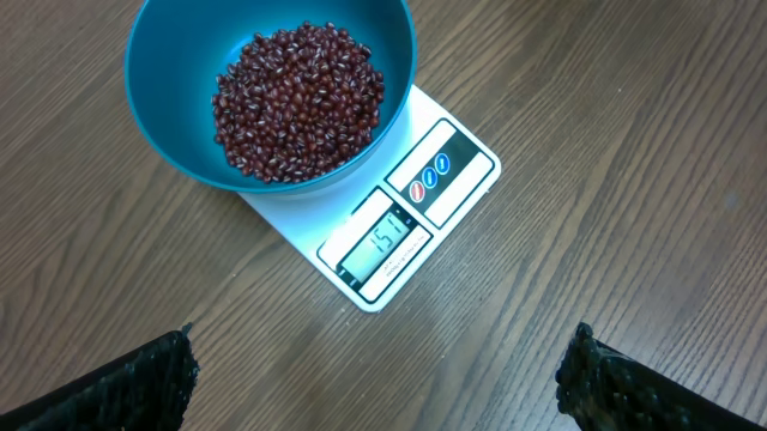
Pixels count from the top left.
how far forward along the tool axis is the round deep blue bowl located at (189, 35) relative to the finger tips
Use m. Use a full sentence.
To be level with the round deep blue bowl located at (189, 35), the gripper must still advance 0.212 m.

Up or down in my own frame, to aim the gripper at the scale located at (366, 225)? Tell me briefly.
Move the gripper down.

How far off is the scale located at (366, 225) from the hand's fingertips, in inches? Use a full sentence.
The separation between the fingertips and the scale located at (366, 225) measures 7.4 in.

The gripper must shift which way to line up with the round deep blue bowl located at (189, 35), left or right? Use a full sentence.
Horizontally, the round deep blue bowl located at (189, 35) is offset from the gripper to the left.

